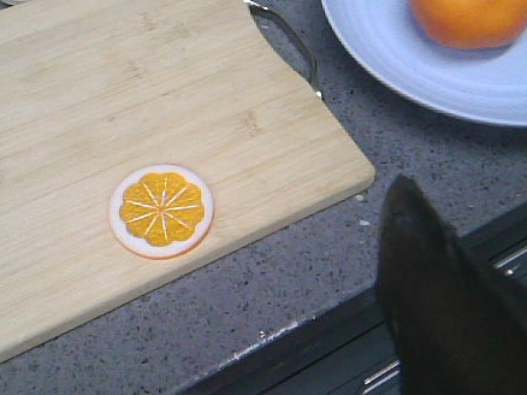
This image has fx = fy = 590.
The orange slice is approximately 58 millimeters in width.
Of the orange slice and the plate at pixel column 526, row 83, the one farther from the camera is the plate.
